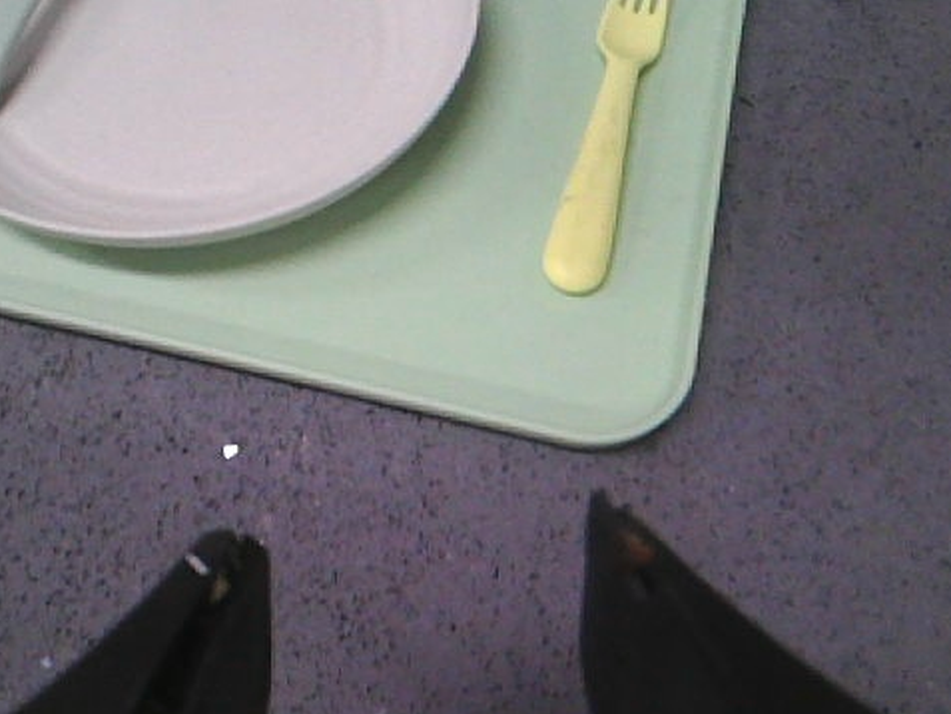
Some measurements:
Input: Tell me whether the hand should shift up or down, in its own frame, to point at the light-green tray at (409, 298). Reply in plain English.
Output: Shift down.
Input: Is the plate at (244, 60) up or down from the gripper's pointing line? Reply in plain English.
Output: You'd move up.
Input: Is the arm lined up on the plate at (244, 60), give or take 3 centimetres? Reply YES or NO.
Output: NO
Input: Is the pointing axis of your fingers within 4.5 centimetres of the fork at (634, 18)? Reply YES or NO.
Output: NO
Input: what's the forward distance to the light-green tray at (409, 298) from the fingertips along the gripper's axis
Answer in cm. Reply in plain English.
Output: 22.1 centimetres forward.
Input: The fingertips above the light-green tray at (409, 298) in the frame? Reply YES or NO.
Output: NO.
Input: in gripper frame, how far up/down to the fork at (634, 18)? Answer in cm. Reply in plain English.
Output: It's 4.7 centimetres up in the gripper's frame.
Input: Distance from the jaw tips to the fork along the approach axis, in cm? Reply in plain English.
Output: It's 31.4 centimetres.
